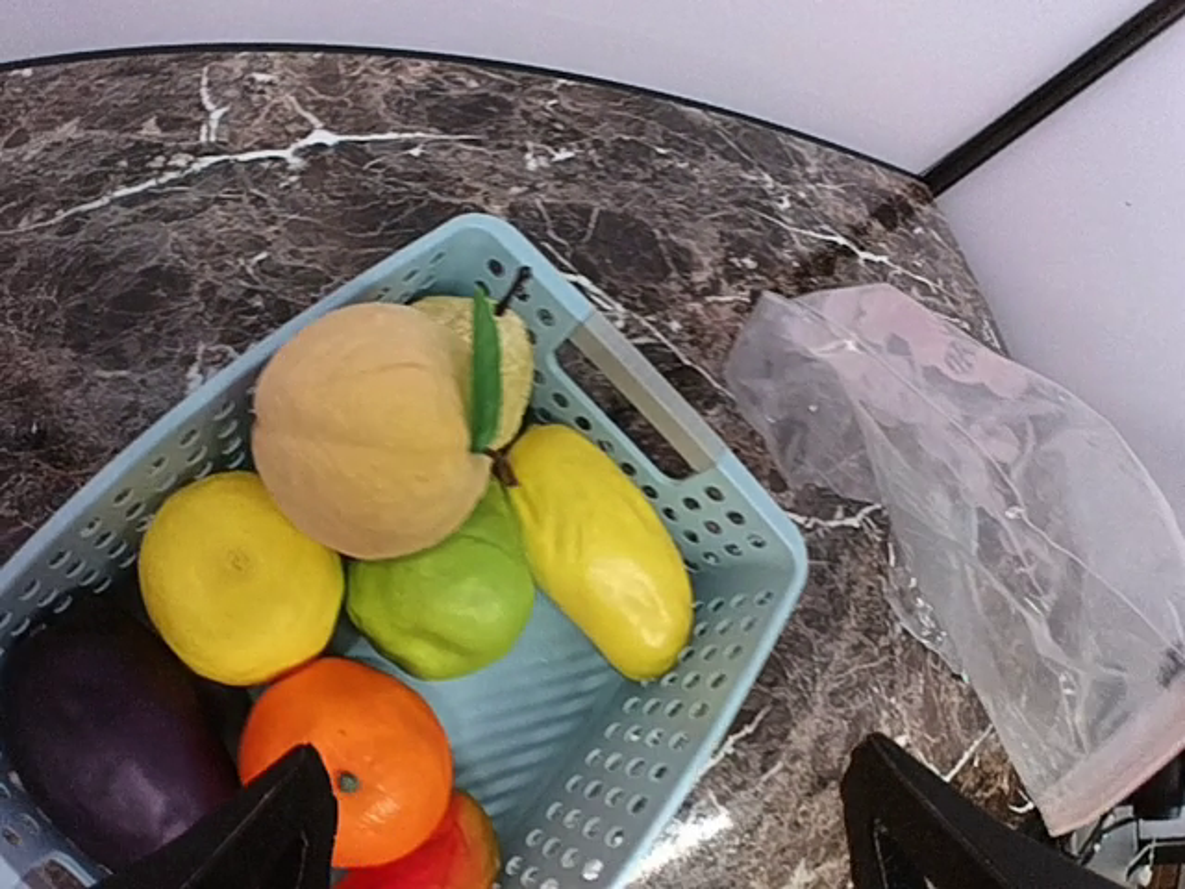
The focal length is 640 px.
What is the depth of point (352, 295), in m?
0.21
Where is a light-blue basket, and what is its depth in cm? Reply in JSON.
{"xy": [582, 758], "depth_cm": 25.5}
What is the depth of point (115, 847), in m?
0.13
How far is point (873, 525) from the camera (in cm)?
41.7
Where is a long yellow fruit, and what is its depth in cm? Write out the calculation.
Position in the image: (602, 554)
Endpoints: (548, 596), (649, 503)
Size in pixels = √((649 - 548)² + (596 - 503)²) = 137 px
Actual size ≈ 5.7 cm
Depth = focal length · actual size / size in pixels = 640 · 5.7 / 137 = 26.6 cm
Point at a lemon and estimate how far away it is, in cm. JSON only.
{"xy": [241, 593], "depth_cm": 17.3}
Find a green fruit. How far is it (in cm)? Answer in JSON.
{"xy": [441, 610], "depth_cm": 20.2}
